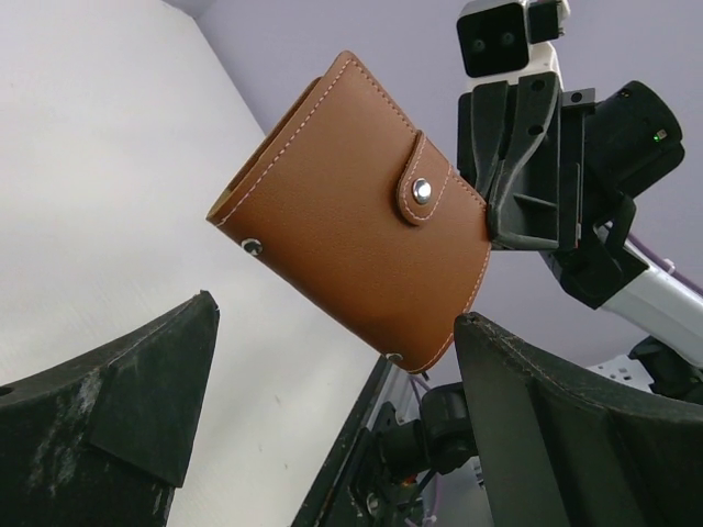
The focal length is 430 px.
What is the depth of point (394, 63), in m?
0.750
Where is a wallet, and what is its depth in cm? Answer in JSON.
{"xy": [347, 202], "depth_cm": 14.8}
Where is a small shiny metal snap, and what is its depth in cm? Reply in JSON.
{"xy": [421, 187], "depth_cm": 16.0}
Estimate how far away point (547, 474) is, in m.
0.081
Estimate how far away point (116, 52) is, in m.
0.523
